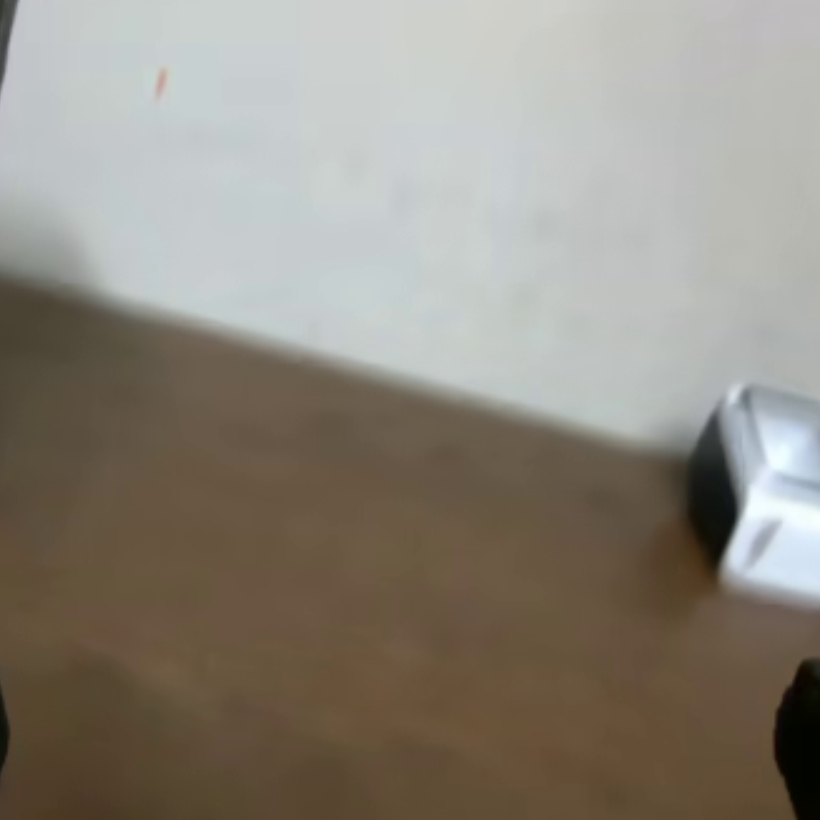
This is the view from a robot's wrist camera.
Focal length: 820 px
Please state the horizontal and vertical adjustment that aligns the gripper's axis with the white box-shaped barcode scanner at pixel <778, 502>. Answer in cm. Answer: right by 23 cm; down by 19 cm
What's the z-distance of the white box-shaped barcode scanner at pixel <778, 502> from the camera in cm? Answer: around 48 cm
